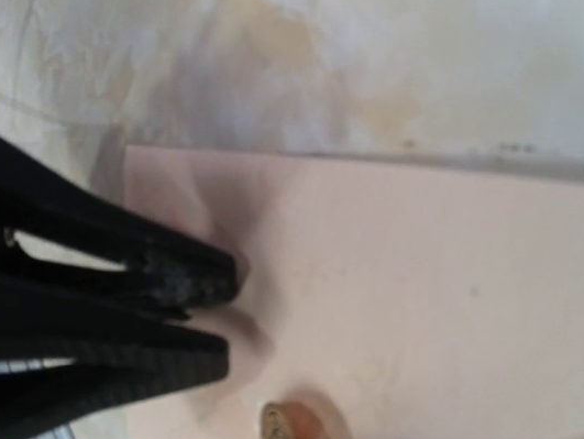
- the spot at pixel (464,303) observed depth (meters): 0.08
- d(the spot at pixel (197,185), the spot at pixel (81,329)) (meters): 0.05
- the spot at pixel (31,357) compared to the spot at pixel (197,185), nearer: spot at pixel (31,357)
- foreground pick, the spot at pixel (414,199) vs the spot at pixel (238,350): spot at pixel (414,199)
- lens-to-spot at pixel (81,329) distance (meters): 0.09
